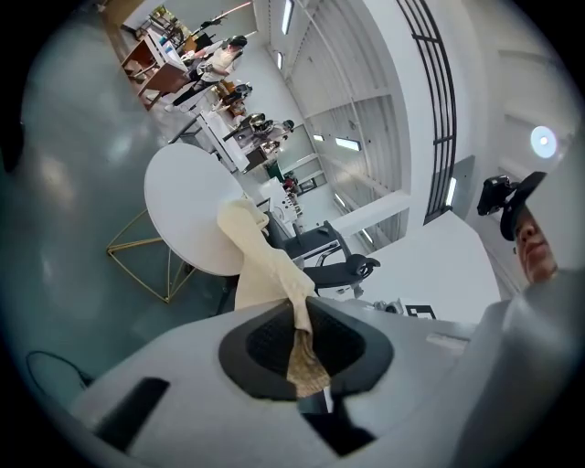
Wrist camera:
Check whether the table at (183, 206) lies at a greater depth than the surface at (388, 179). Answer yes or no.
No.
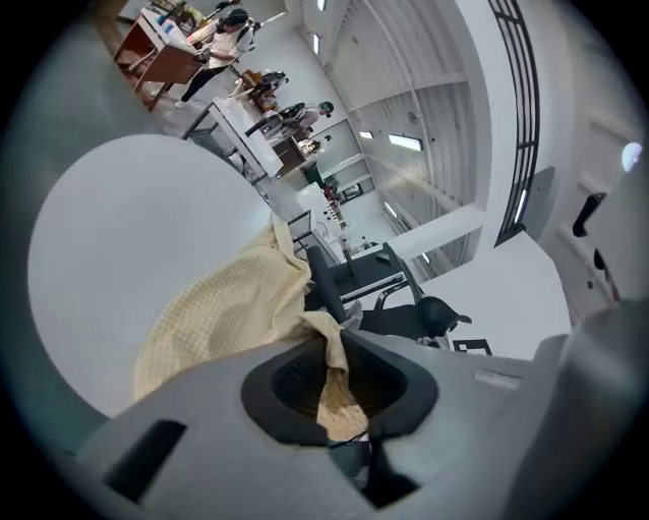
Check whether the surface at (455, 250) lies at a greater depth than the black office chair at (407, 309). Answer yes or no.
Yes.
